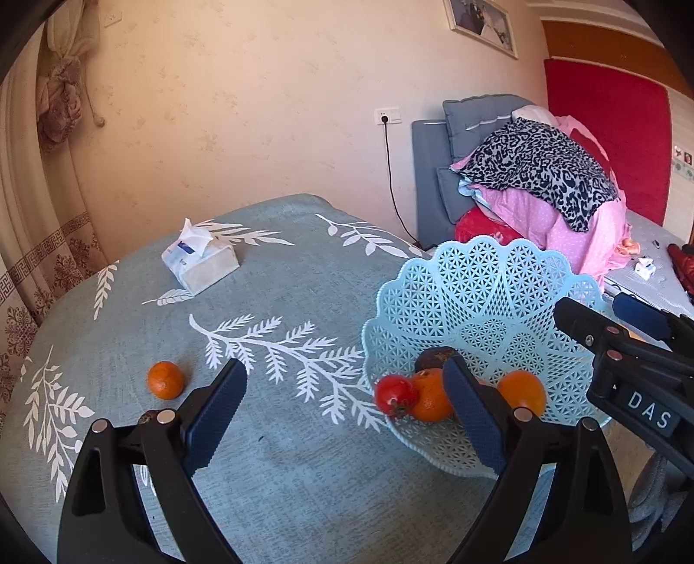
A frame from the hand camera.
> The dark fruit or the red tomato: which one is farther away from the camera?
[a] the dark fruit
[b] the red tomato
a
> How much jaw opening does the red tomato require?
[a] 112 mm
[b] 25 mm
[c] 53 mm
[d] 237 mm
b
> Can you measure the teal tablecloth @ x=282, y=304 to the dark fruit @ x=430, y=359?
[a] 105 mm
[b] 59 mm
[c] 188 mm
c
